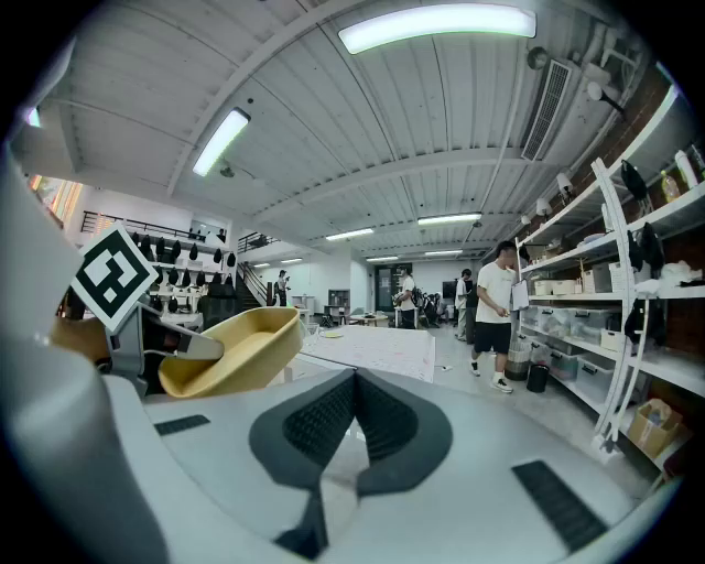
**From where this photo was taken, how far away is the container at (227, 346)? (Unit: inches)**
Depth: 7.4 in.

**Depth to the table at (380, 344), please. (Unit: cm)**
Close to 84.5 cm.

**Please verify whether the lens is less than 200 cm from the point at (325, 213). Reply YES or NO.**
NO

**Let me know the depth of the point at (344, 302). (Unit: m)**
That's 5.434 m.

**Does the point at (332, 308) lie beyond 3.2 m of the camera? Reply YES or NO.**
YES

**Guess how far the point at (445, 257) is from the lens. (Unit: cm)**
The camera is 538.0 cm from the point at (445, 257).

